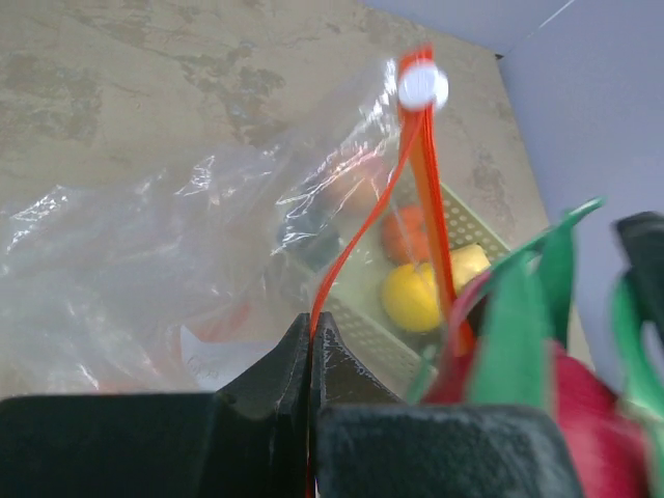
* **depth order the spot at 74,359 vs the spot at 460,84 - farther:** spot at 460,84
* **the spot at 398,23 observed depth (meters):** 0.68
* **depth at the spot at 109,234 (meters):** 0.35
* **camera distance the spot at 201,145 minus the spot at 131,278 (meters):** 0.08
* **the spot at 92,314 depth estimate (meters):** 0.32
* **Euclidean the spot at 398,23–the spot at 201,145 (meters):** 0.45
